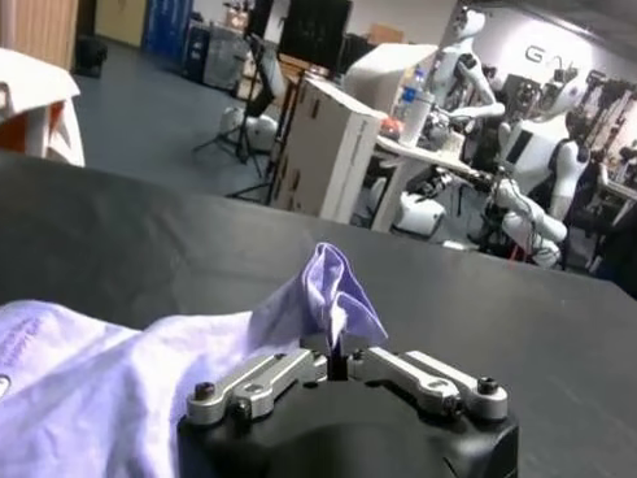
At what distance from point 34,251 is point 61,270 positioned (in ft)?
0.118

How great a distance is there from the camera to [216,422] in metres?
0.155

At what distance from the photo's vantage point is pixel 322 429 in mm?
150

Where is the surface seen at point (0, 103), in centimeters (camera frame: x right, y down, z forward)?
(-55.0, -23.4, 73.3)

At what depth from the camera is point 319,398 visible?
0.556ft

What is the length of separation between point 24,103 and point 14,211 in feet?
1.628

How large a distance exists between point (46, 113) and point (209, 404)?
3.524 ft

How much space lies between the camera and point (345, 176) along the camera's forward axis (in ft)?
4.691

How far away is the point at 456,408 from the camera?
0.517ft

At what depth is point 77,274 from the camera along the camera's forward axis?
387mm

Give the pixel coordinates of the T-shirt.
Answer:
[335, 292]

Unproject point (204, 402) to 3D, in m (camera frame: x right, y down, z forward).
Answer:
(-0.042, 0.060, 0.157)

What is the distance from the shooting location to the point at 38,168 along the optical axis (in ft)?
1.793

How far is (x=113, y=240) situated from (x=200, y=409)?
369mm

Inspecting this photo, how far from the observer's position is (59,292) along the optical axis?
355mm
